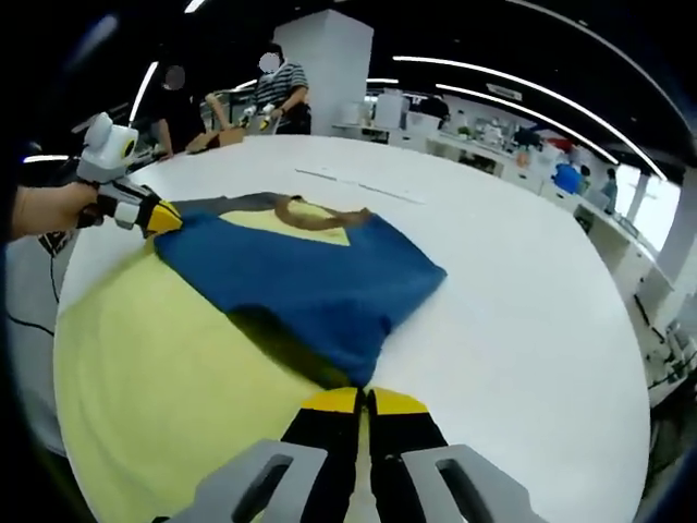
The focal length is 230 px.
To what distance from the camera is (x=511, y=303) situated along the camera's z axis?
189 millimetres

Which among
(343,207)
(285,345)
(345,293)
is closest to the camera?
(285,345)

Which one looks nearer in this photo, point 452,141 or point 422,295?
point 422,295

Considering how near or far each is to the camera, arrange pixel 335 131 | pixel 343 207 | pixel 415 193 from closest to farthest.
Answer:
pixel 343 207, pixel 415 193, pixel 335 131

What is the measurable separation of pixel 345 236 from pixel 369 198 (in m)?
0.137

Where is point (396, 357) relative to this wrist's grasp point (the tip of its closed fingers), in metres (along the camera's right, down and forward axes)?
(0.013, -0.004, 0.014)

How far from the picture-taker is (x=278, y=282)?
0.180 m

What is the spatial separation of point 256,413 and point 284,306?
76 mm

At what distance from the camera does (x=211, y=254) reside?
202 millimetres

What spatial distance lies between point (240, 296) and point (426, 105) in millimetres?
4581

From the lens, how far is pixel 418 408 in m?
0.084

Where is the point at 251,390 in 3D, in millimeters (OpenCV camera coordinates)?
(-63, 64, 111)

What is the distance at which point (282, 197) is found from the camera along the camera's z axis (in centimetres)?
31.3

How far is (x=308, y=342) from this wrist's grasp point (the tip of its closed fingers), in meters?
0.046

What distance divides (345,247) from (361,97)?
3.348m

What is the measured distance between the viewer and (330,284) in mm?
181

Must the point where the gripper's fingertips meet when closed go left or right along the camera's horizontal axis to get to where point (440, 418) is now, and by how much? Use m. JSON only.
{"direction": "right", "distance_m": 0.035}

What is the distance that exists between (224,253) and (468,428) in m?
0.253

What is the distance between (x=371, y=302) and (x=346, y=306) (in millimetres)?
19

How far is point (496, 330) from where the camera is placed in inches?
6.39

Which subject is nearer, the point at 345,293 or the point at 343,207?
the point at 345,293

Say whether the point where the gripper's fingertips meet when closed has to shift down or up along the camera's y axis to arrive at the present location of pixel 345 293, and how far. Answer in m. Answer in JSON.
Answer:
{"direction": "up", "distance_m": 0.045}

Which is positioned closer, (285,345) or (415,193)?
(285,345)

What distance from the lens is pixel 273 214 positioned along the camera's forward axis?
276 mm

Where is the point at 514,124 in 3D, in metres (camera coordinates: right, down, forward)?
(3.952, -3.951, 3.900)

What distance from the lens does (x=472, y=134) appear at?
12.940 feet

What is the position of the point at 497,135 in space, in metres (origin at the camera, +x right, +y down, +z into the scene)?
(3.257, -3.410, 3.975)
